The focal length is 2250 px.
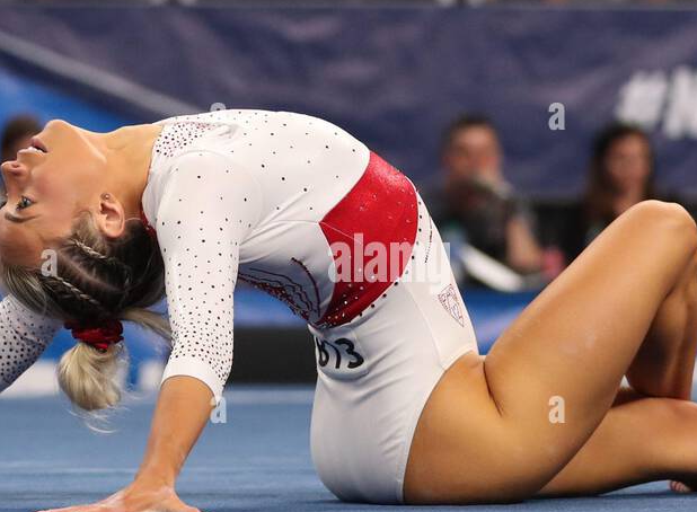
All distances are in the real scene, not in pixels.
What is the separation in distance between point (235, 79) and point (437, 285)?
658 centimetres

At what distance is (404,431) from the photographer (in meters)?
4.65

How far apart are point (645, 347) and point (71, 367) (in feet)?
4.05

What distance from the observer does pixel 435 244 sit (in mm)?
4750

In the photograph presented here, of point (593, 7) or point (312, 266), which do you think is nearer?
point (312, 266)

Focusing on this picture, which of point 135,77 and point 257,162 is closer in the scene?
point 257,162

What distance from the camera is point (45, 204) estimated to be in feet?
14.6

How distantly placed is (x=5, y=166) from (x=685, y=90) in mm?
7319

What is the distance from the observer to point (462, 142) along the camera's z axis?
399 inches

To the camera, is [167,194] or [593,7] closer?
[167,194]

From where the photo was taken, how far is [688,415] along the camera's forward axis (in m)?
4.91

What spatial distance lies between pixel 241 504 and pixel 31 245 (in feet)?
2.76

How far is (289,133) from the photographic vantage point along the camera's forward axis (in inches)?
183

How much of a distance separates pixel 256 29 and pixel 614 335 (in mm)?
6787

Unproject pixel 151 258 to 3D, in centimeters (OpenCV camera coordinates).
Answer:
(-40, 1, 460)

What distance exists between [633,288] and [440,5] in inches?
262

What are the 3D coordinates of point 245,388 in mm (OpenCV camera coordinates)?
(-479, 615, 10451)

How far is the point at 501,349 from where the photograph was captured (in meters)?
4.66

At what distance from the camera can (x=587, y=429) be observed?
15.4 feet

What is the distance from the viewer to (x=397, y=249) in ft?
15.2

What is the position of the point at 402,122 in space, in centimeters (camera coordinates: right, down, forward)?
(27, -66, 1122)
